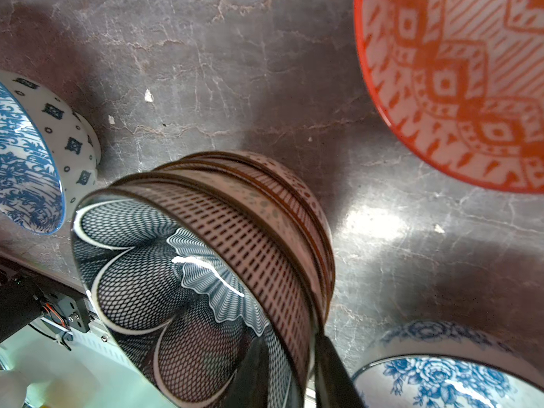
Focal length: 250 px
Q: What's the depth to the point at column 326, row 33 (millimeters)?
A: 136 mm
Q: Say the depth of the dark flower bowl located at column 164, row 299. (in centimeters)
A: 15.0 cm
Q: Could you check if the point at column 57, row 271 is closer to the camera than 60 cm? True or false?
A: True
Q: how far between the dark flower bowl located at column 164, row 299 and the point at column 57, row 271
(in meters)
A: 0.317 m
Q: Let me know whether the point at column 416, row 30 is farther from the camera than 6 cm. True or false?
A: True
